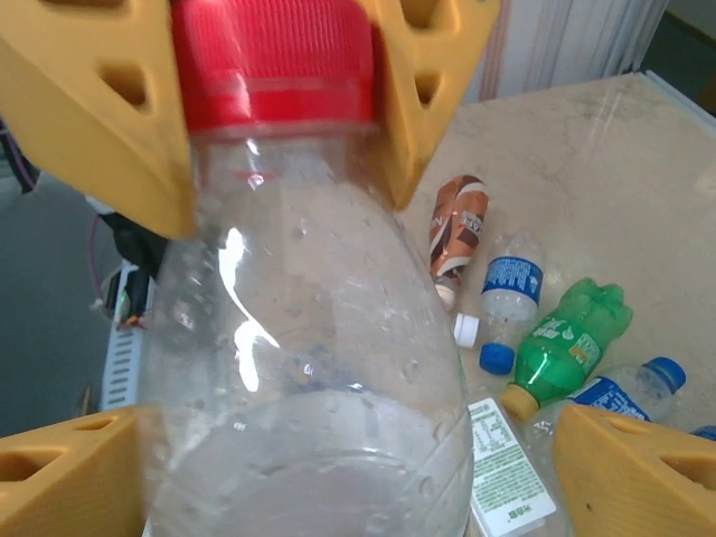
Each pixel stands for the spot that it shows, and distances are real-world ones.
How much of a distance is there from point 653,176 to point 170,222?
684 mm

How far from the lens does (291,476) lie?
0.060m

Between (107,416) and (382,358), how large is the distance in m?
0.057

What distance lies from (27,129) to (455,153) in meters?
0.633

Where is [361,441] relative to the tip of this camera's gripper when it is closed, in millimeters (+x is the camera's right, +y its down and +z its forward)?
(0, -9, -31)

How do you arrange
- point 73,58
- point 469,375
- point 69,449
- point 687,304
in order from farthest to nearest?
point 687,304 → point 469,375 → point 69,449 → point 73,58

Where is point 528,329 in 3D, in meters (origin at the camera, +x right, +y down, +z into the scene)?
(0.165, 0.061, 0.419)

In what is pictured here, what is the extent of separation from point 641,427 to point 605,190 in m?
0.583

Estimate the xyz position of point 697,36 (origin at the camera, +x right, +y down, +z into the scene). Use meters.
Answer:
(1.805, -1.210, 2.311)

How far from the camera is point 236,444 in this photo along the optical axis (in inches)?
2.37

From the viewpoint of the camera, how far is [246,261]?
0.062 metres

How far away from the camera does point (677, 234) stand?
520mm

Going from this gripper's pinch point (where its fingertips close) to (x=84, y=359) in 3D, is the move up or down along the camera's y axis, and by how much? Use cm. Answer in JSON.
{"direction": "down", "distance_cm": 6.9}

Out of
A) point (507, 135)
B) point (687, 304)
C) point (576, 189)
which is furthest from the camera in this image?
point (507, 135)

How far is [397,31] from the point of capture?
2.70 inches

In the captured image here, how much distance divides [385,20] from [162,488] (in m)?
0.079

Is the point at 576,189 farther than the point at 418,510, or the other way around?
the point at 576,189

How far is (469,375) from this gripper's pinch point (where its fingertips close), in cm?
36.1

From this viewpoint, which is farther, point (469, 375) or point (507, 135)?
point (507, 135)

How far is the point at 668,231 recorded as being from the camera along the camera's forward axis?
20.67 inches

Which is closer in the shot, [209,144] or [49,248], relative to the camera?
[209,144]

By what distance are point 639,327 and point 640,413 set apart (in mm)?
134

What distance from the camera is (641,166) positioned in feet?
1.966

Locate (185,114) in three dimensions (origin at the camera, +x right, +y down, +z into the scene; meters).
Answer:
(-0.024, -0.022, 0.063)

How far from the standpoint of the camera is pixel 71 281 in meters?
0.555

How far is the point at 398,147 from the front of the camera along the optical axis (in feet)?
0.232

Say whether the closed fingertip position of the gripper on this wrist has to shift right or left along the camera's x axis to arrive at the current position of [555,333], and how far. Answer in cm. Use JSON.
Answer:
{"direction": "right", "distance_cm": 17.6}
